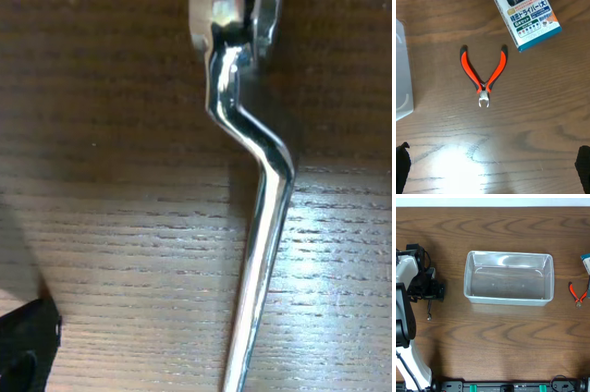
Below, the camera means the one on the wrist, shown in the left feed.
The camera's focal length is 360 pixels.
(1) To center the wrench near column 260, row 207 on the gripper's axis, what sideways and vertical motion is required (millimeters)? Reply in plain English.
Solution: The move is 7 millimeters to the right and 37 millimeters up.
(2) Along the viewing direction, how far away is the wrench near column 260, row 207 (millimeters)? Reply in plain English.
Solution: Close to 75 millimeters.
